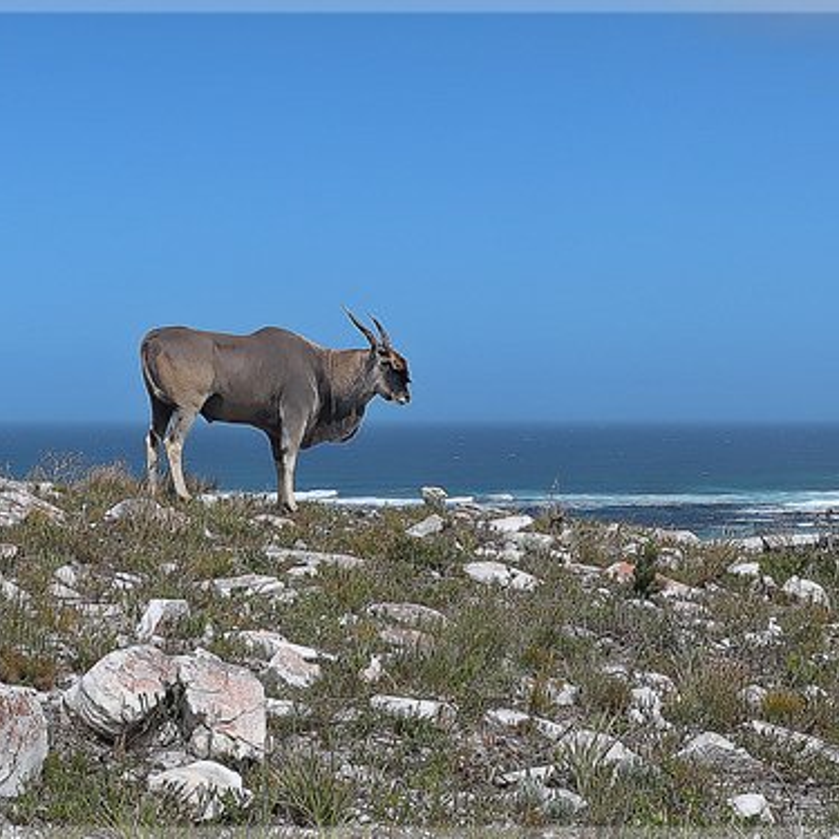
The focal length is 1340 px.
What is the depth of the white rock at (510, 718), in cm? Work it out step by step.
Endpoints: (485, 715), (529, 721)
Real size ≈ 25.9 cm
Size in the image = √((529 − 485)² + (721 − 715)²) = 44 px
Distance = focal length × real size ÷ size in the image = 1340 × 25.9 ÷ 44 = 788.8 cm
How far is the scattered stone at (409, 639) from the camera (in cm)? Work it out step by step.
Endpoints: (379, 636), (434, 643)
Real size ≈ 38.4 cm
Size in the image = √((434 − 379)² + (643 − 636)²) = 55 px
Distance = focal length × real size ÷ size in the image = 1340 × 38.4 ÷ 55 = 935.6 cm
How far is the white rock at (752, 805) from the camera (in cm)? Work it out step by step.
Endpoints: (730, 805), (770, 805)
Real size ≈ 19.7 cm
Size in the image = 770 − 730 = 40 px
Distance = focal length × real size ÷ size in the image = 1340 × 19.7 ÷ 40 = 660.0 cm
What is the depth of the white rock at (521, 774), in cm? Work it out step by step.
Endpoints: (494, 782), (555, 772)
Real size ≈ 31.9 cm
Size in the image = √((555 − 494)² + (782 − 772)²) = 62 px
Distance = focal length × real size ÷ size in the image = 1340 × 31.9 ÷ 62 = 689.5 cm
